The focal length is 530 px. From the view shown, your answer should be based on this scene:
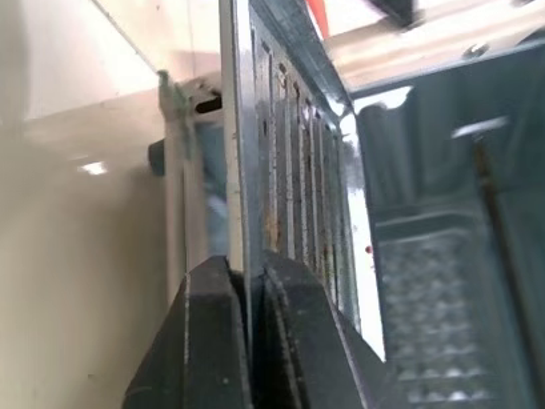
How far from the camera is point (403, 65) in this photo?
232mm

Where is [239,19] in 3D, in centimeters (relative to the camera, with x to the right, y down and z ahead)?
(-0.6, -3.3, 9.5)

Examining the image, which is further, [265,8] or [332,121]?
[332,121]

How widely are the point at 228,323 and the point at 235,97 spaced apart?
1.62 inches

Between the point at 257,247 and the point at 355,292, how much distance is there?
129mm

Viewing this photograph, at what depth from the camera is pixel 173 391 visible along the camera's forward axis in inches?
2.37

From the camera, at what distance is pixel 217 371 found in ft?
0.201

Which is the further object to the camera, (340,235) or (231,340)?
(340,235)

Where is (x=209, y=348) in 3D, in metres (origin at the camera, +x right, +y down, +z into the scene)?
(-0.008, 0.018, 0.064)

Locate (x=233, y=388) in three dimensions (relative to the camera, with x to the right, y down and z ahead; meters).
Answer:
(-0.004, 0.021, 0.060)

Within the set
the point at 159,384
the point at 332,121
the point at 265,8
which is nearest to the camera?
the point at 159,384

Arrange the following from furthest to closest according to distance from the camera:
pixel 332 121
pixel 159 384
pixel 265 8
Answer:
1. pixel 332 121
2. pixel 265 8
3. pixel 159 384

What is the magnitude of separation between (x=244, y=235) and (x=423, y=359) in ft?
0.873

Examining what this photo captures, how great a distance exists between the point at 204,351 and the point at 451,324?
283 mm

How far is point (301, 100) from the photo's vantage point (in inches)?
6.80

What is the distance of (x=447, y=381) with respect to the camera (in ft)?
1.028

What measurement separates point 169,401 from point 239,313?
0.053ft

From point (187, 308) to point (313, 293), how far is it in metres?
0.018

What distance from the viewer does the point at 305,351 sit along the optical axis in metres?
0.065

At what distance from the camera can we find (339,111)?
0.729ft

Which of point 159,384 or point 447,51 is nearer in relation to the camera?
point 159,384

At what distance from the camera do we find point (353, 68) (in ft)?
0.772

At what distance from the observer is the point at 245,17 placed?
0.316 ft
